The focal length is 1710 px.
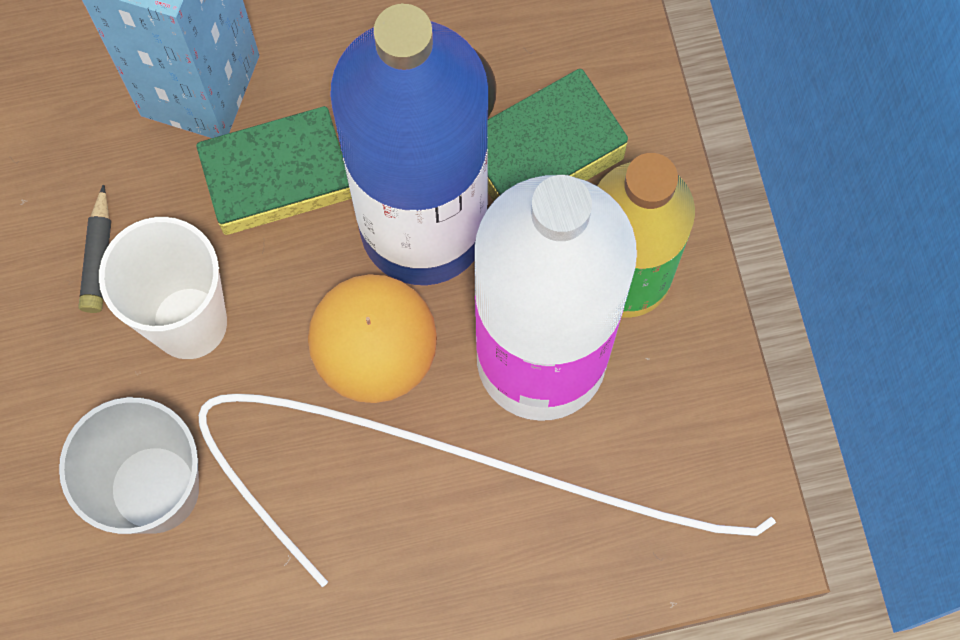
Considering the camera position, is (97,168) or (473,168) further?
(97,168)

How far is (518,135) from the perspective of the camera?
1.158 metres

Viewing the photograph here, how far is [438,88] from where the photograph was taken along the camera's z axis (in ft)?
3.002

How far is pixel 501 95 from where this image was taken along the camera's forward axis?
1206 mm

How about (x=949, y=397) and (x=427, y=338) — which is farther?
(x=949, y=397)

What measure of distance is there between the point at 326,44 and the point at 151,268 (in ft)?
0.715

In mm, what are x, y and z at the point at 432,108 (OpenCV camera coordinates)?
(-26, -114, 920)

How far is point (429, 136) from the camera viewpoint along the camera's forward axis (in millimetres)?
933

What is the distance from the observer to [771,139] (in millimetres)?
1862

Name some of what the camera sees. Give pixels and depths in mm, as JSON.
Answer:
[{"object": "bottle", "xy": [550, 293], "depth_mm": 900}]

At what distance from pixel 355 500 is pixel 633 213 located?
27.8cm

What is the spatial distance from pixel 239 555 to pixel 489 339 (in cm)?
24.2

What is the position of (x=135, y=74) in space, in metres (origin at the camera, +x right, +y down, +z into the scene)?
(-0.226, -0.161, 1.122)

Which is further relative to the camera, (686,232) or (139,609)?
(139,609)

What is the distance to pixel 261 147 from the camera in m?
1.165

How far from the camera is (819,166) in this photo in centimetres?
169.7

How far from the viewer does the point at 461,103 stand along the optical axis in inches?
36.75

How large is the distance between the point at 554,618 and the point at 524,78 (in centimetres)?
37.8
